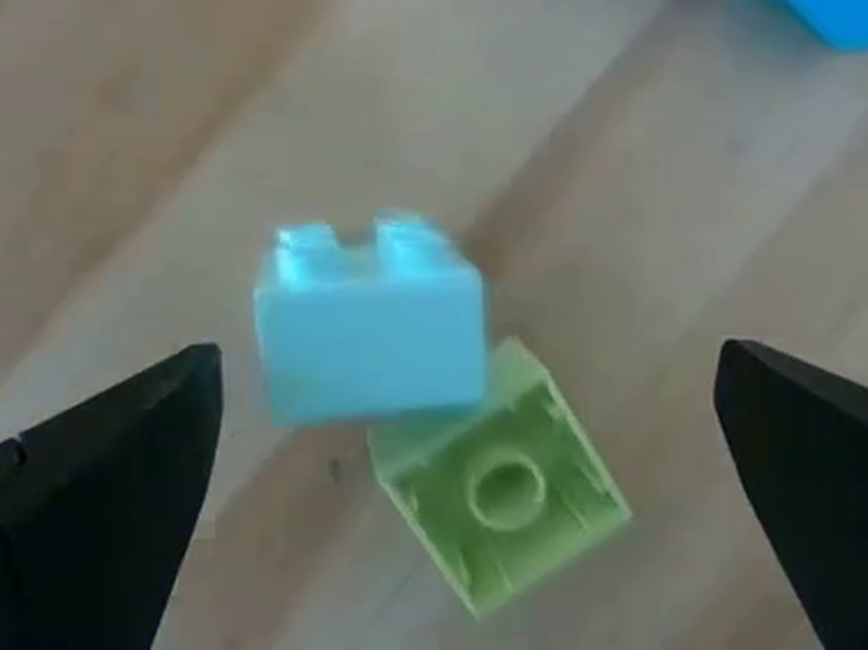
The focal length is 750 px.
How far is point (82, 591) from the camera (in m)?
0.070
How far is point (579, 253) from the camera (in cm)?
14.0
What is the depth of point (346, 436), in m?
0.140
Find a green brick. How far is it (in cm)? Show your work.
Pixel: (489, 473)
Endpoints: (414, 533), (576, 426)
Apparent size = √((576 − 414)² + (533 − 426)²) = 194 px
Real size ≈ 3.1 cm
Depth = focal length × real size / apparent size = 750 × 3.1 / 194 = 12.0 cm
